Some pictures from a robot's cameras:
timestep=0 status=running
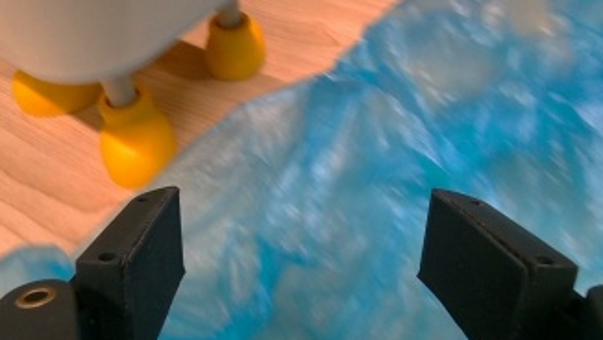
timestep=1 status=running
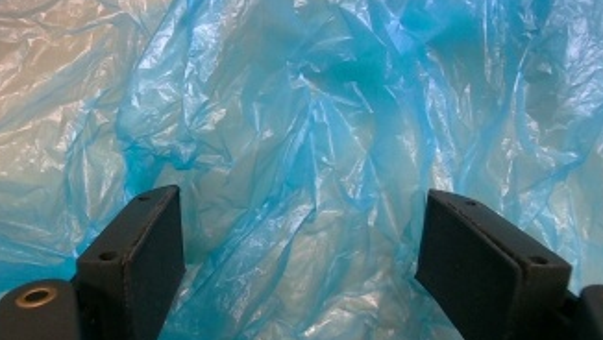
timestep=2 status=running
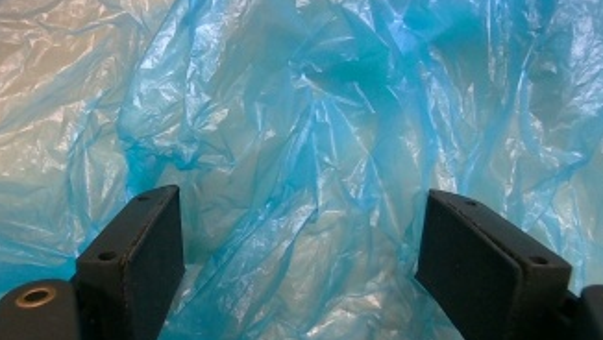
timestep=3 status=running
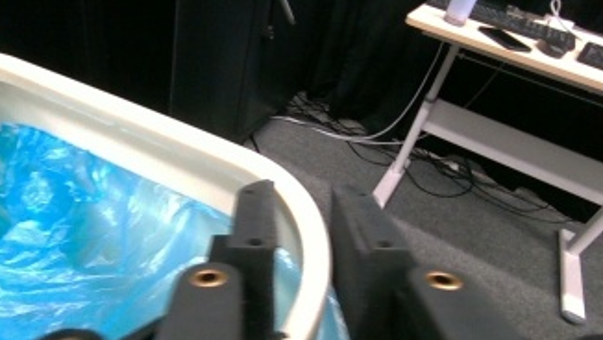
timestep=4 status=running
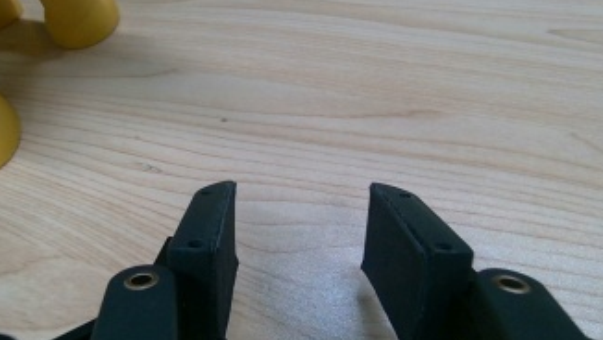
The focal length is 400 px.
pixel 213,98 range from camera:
16.9cm
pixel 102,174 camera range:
14.5cm
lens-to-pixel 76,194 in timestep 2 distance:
10.6cm
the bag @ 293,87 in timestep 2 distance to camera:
13.0cm
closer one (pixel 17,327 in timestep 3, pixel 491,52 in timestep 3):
pixel 17,327 in timestep 3
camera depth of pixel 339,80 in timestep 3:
202.2cm
